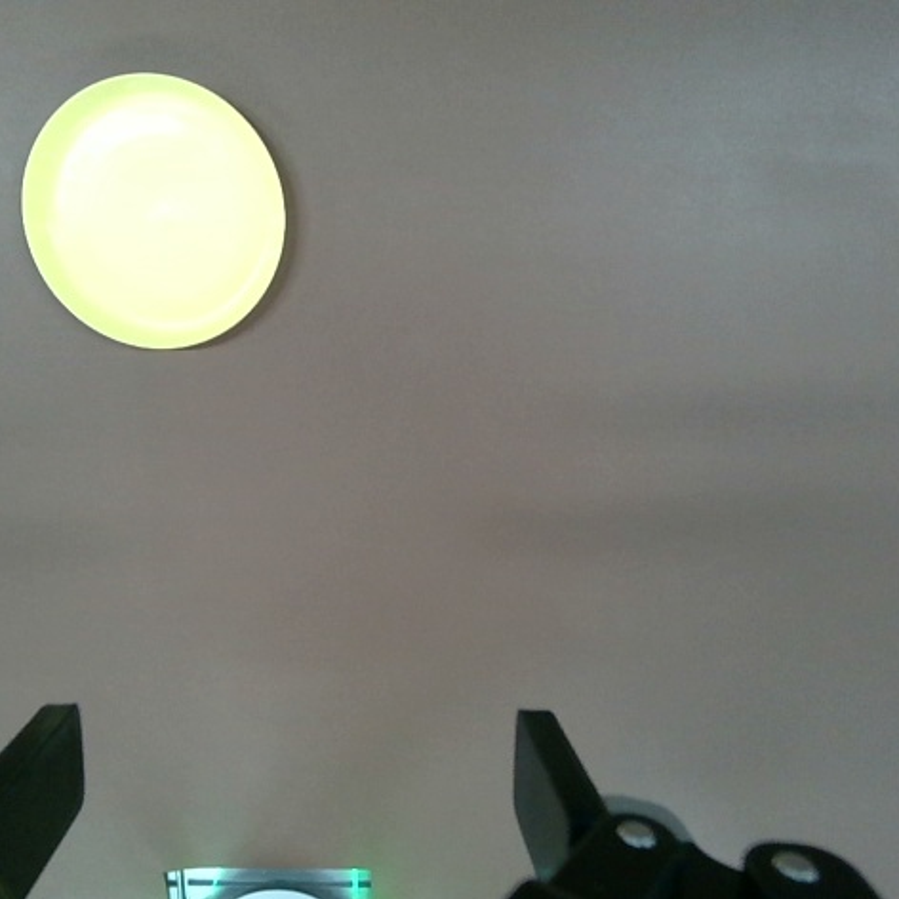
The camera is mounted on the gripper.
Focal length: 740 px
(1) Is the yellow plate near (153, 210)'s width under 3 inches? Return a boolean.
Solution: false
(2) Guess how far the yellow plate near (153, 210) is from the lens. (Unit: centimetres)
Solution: It's roughly 52.8 centimetres from the lens.
